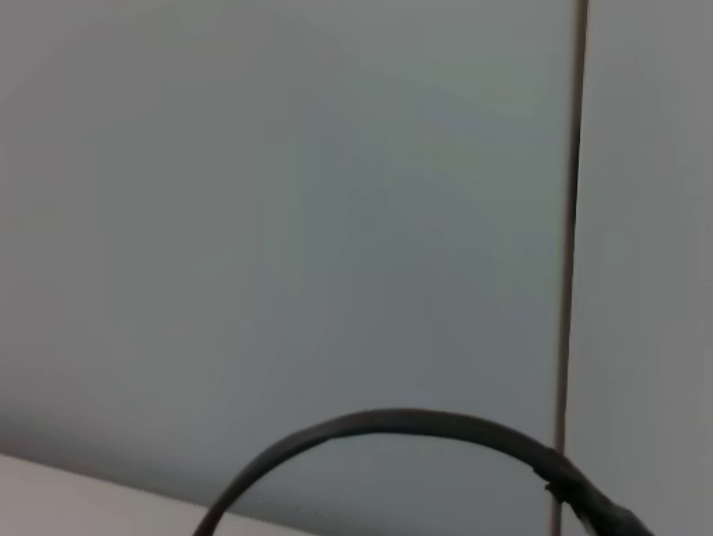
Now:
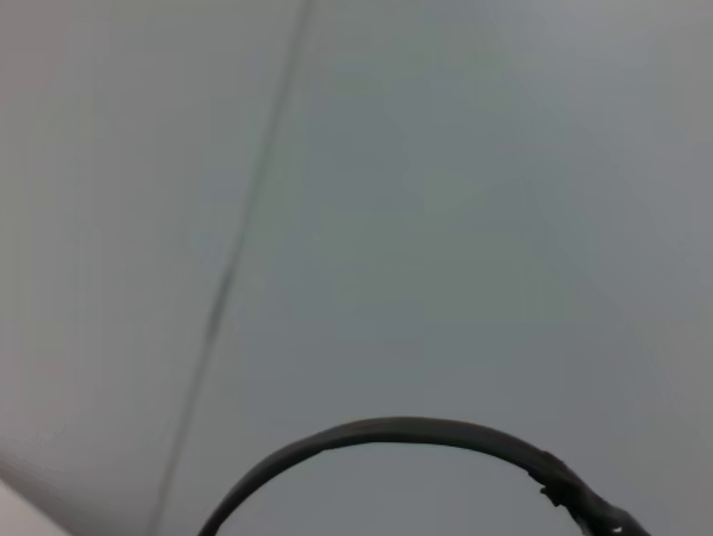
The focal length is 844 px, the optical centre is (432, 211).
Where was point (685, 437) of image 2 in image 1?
[423, 122]
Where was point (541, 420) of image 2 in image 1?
[296, 152]
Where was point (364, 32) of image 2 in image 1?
out of view
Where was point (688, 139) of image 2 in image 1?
out of view
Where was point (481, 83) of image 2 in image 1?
out of view
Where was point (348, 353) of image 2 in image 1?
[97, 151]
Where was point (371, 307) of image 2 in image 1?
[103, 97]
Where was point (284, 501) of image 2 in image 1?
[84, 312]
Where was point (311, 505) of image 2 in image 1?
[111, 306]
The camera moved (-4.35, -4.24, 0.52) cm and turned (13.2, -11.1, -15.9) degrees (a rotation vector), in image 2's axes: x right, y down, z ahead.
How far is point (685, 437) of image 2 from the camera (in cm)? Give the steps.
In image 1: (423, 122)
Lens distortion: small
Corrected for the turn = (423, 122) rotated by (-13.2, 11.1, 15.9) degrees = (585, 340)
Parallax in x = 585 − 685 = -100 px
Pixels from centre = 585 − 432 = 153 px
Depth = (focal length × move right − pixels from centre × move ahead) / parallax = (844 × (-4.35) − 153 × 0.52) / (-100) = (-3671.4 − 79.56) / (-100) = -3750.96 / (-100) = 37.5 cm
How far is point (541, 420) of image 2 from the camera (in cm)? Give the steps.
In image 1: (296, 152)
Lens distortion: small
Corrected for the turn = (296, 152) rotated by (-13.2, 11.1, 15.9) degrees = (453, 333)
Parallax in x = 453 − 541 = -88 px
Pixels from centre = 453 − 432 = 21 px
Depth = (focal length × move right − pixels from centre × move ahead) / parallax = (844 × (-4.35) − 21 × 0.52) / (-88) = (-3671.4 − 10.92) / (-88) = -3682.32 / (-88) = 41.8 cm
